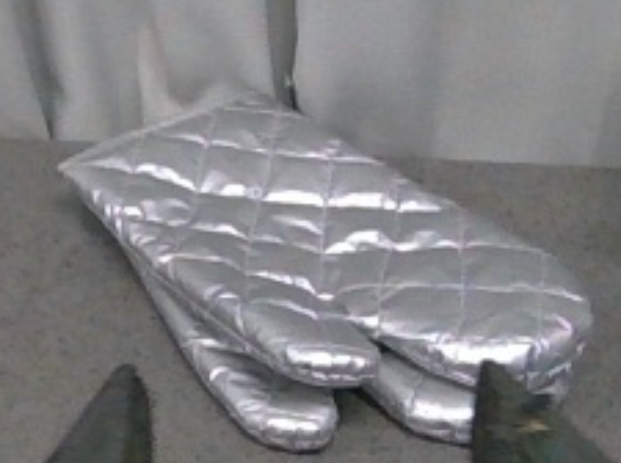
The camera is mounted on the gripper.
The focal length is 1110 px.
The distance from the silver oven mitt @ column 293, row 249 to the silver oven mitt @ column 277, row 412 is 4.1 inches.
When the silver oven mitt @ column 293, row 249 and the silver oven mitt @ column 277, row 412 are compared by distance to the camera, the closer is the silver oven mitt @ column 277, row 412.
